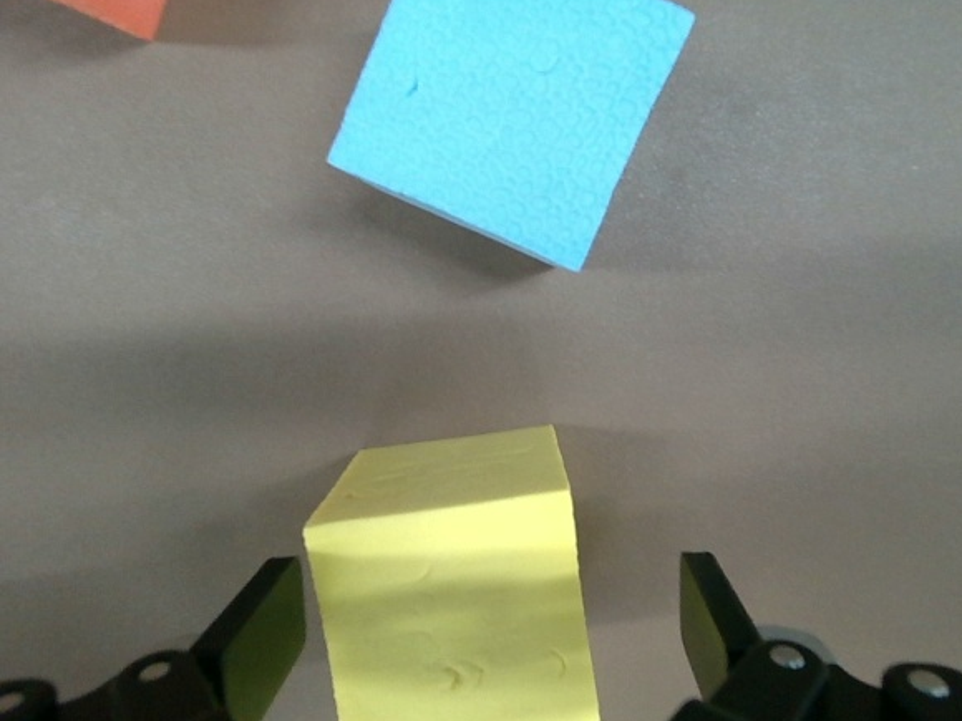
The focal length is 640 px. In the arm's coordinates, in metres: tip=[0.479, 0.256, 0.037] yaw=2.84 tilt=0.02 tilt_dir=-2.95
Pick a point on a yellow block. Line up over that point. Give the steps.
Yellow block: at (451, 597)
Spot straight below the gripper: (492, 565)
Offset right in the picture: about -0.008 m
Offset up in the picture: about 0.004 m
Picture right, in the arm's axes = (cos(yaw), sin(yaw)) = (cos(2.84), sin(2.84)) = (-0.955, 0.297)
Picture up, in the arm's axes = (-sin(yaw), cos(yaw)) = (-0.297, -0.955)
Move = offset right * picture right + offset up * picture up = -0.008 * (-0.955, 0.297) + 0.004 * (-0.297, -0.955) = (0.006, -0.006) m
New position = tip + move = (0.479, 0.256) + (0.006, -0.006) = (0.485, 0.250) m
Length of the move = sqrt(0.006^2 + (-0.006)^2) = 0.008 m
Lined up to begin with (within 0.02 m)? 0.008 < 0.02, so yes
